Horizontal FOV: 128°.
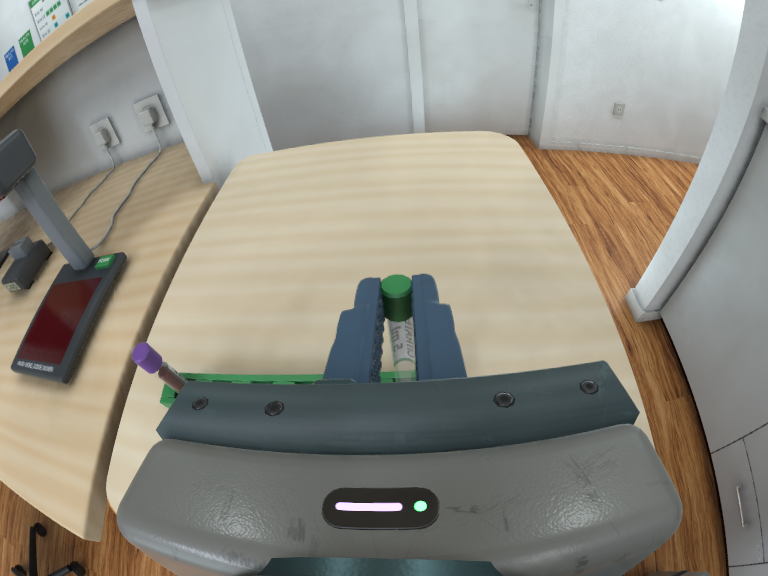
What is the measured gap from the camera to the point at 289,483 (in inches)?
2.07

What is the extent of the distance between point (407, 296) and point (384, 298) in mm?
10

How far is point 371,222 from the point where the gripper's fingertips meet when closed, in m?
0.24

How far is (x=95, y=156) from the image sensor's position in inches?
26.54

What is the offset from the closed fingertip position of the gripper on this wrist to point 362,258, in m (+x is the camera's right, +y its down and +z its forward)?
(-0.029, -0.033, 0.187)

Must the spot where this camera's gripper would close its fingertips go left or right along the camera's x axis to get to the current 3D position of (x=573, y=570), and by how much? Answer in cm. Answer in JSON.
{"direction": "right", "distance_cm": 2.3}

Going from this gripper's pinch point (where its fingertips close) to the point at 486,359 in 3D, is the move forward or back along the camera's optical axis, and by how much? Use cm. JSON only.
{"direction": "forward", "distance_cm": 10.1}

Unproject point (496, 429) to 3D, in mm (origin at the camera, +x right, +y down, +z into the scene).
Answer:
(22, 28, 61)

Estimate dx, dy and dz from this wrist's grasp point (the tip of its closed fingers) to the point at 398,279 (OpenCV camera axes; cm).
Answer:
(0.0, -0.7, -0.8)

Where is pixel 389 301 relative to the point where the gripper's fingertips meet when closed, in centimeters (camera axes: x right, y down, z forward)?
(-0.4, 0.3, -1.2)

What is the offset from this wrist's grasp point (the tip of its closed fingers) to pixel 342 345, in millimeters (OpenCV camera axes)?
(-20, 16, -51)

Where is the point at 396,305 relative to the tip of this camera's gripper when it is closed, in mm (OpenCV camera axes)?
(-1, 5, -12)

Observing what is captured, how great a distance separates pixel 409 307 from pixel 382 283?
0.054 ft

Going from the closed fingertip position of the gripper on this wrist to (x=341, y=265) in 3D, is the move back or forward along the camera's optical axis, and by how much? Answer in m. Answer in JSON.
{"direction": "forward", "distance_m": 0.184}

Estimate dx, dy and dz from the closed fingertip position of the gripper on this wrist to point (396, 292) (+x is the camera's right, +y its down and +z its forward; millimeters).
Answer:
(-1, -1, -14)

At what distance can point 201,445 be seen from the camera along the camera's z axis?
0.06 metres

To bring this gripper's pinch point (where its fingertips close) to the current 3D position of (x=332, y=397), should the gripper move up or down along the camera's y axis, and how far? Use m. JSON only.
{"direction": "down", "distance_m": 0.021}

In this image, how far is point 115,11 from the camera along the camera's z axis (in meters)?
0.29

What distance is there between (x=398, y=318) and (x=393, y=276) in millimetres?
19

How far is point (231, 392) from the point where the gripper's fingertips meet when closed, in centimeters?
10.0
